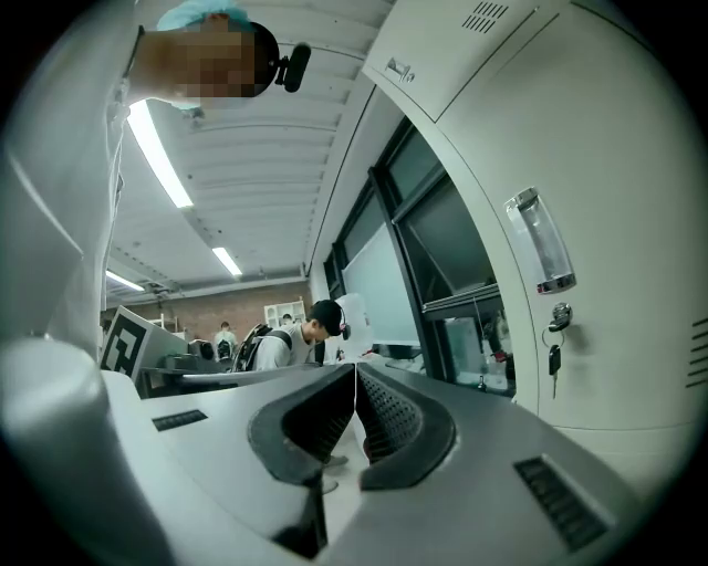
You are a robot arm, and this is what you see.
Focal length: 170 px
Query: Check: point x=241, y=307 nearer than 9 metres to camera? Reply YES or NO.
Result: YES.
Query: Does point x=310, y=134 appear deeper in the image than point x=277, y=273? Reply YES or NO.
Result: NO.
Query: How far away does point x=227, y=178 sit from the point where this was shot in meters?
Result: 1.46 metres.
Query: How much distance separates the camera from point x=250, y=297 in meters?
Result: 3.99 metres.
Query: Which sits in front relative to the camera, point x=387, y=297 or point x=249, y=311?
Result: Point x=387, y=297.
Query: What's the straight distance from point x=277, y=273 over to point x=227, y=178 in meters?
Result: 2.98 metres.
